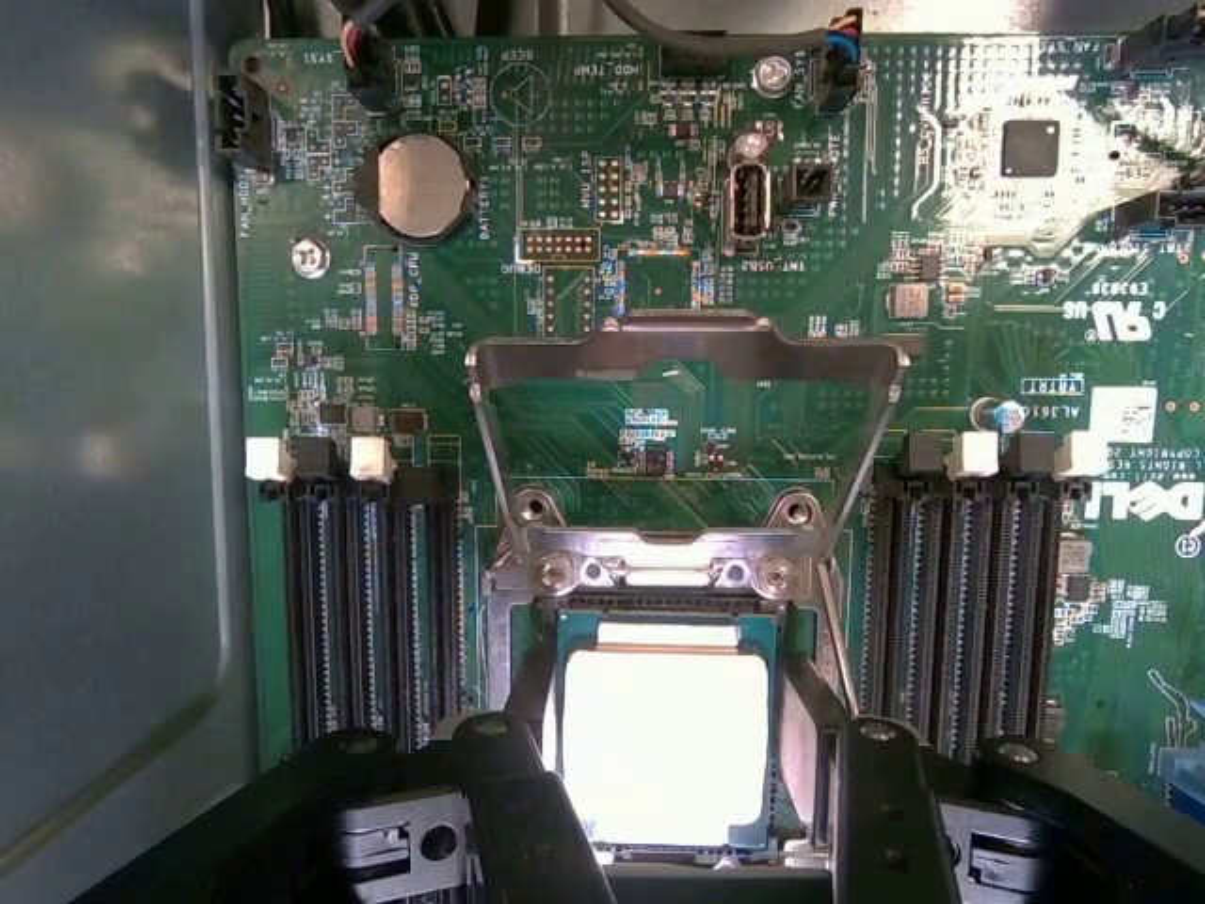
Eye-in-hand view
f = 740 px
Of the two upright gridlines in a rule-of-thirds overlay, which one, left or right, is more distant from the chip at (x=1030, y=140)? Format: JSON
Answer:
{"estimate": "left"}
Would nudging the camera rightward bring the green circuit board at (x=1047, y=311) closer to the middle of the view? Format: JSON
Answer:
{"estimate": "yes"}
